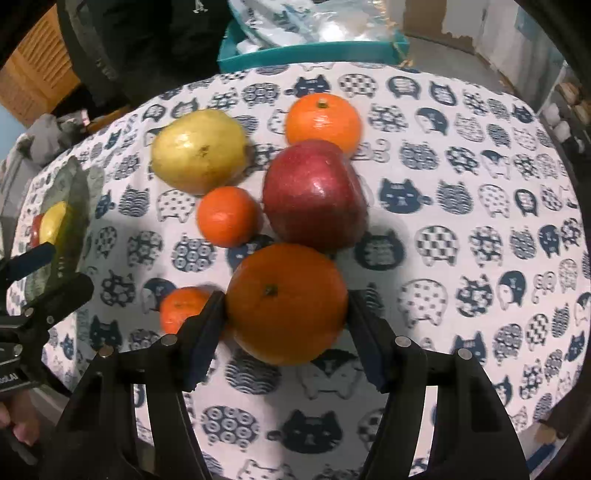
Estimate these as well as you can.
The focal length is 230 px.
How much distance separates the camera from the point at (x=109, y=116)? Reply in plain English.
About 0.591 m from the camera.
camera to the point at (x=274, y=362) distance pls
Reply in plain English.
Close to 0.100 m.
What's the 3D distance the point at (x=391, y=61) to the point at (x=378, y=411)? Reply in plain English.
Straight line: 0.486 m.
